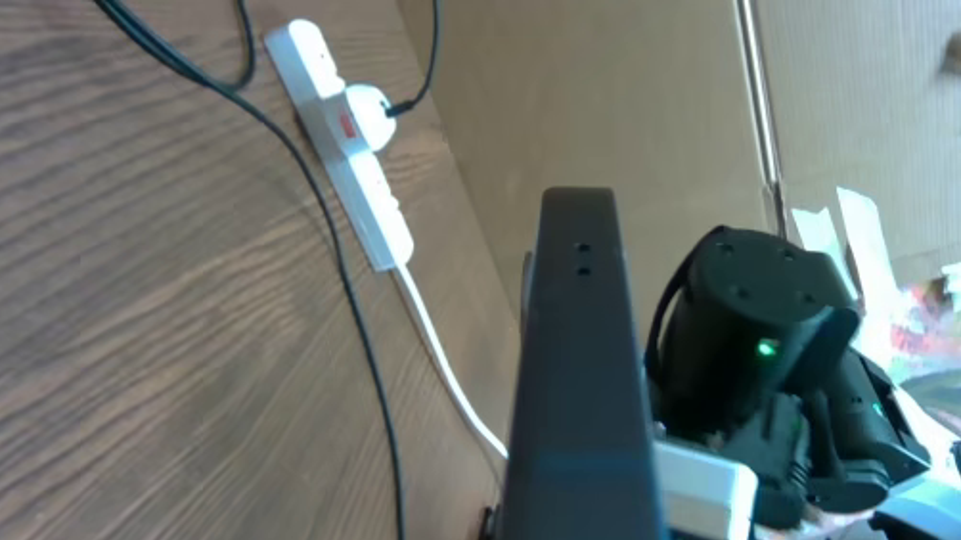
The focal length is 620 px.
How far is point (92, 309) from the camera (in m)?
0.274
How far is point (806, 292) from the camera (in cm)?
24.9
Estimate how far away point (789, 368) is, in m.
0.258
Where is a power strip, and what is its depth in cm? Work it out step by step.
Location: (343, 112)
Endpoints: (320, 156), (394, 120)
Size in the image = √((394 - 320)² + (156 - 120)²) = 82 px
Physical size ≈ 6.7 cm
Depth = focal length × physical size / size in the image = 620 × 6.7 / 82 = 50.7 cm
